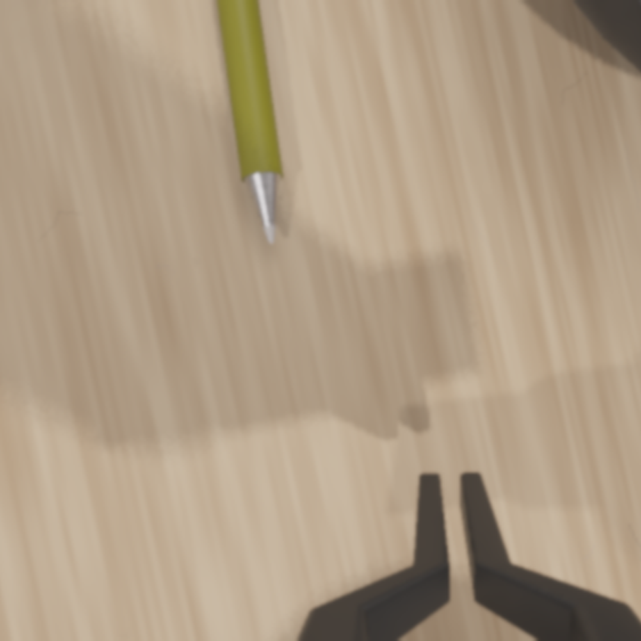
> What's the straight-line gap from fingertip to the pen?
101 mm
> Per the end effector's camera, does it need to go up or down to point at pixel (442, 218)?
up
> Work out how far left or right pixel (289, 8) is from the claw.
left by 40 mm
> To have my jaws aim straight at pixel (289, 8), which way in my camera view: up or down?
up
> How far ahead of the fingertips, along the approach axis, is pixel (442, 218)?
46 mm
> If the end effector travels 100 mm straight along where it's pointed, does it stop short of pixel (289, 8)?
no
